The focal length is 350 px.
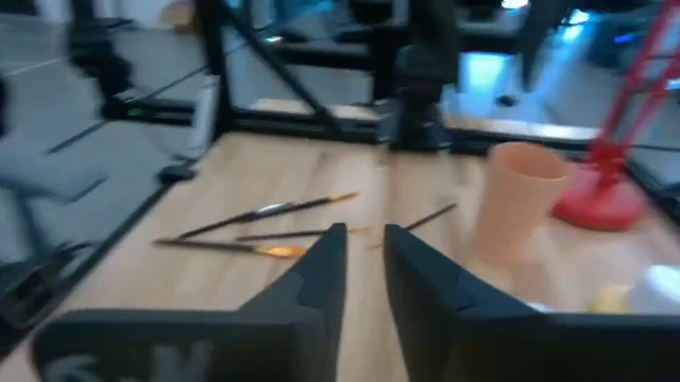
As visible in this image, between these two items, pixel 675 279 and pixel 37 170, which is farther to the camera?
pixel 37 170

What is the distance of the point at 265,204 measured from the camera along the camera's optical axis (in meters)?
0.491

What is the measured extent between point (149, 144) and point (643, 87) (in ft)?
8.125

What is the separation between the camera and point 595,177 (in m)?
0.516

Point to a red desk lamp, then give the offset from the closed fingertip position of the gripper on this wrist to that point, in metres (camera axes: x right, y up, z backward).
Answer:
[617,191], offset (0.394, 0.021, -0.381)

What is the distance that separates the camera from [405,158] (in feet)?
1.987

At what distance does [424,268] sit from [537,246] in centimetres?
43.2

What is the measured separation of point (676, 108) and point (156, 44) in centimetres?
577.2

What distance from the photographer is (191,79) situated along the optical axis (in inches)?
132.59

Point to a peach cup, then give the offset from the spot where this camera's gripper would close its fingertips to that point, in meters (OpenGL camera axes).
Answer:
(517, 213), offset (0.177, -0.003, -0.245)

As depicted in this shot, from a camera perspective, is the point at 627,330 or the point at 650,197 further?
the point at 650,197

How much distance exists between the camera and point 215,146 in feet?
2.033

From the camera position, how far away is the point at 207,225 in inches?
17.70

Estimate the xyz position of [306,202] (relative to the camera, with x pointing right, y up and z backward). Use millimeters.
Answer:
(-44, -13, -494)

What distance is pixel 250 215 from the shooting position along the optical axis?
46.4cm

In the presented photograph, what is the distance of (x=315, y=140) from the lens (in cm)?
64.9

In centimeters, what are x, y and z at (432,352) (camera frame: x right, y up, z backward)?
(1.8, -3.1, -6.6)

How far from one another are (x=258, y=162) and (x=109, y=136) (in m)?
2.318

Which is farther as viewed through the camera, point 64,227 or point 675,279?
point 64,227
